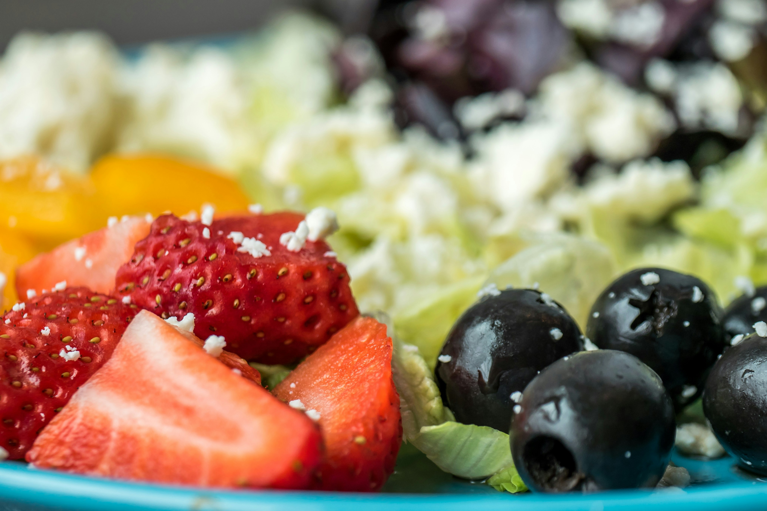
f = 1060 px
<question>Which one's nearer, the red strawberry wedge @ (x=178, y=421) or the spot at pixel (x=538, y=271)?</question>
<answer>the red strawberry wedge @ (x=178, y=421)</answer>
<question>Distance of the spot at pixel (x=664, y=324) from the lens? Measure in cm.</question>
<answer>13 centimeters</answer>
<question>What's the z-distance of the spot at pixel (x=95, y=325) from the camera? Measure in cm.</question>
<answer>12 centimeters</answer>
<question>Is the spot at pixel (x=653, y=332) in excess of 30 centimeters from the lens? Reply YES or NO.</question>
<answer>NO</answer>
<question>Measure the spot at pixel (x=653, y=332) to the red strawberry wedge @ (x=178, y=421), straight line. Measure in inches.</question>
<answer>2 inches</answer>
